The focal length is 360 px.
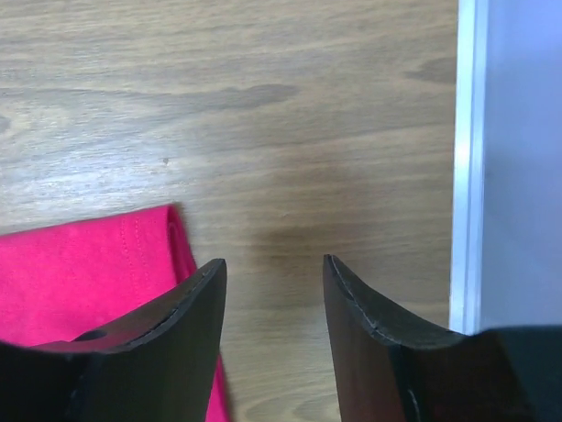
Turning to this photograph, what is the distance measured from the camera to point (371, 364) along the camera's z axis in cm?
6.6

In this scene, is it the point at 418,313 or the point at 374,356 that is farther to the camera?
the point at 418,313

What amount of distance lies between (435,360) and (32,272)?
0.195m

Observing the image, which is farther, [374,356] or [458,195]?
[458,195]

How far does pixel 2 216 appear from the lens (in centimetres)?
17.9

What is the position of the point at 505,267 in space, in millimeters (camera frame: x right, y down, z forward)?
(108, 27, 172)

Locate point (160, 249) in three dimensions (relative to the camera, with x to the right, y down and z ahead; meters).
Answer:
(-0.057, 0.018, 0.173)

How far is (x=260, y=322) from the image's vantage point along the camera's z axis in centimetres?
18.2

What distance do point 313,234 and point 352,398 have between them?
0.304 feet

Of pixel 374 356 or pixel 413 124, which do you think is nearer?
pixel 374 356

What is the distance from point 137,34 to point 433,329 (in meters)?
0.166

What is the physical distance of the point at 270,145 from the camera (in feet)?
0.550

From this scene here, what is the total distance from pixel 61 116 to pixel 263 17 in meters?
0.103

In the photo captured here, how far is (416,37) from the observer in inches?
6.20

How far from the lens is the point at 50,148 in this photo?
0.564 ft

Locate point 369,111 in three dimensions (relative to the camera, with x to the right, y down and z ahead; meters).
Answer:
(0.040, -0.045, 0.163)

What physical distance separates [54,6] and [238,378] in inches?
7.73

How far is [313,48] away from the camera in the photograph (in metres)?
0.160

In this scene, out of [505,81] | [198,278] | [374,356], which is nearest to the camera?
[374,356]

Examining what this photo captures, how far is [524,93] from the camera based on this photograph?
154 millimetres

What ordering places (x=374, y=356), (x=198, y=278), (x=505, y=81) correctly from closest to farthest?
(x=374, y=356)
(x=198, y=278)
(x=505, y=81)

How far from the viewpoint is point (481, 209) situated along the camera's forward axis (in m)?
0.170

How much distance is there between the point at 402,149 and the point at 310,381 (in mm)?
125
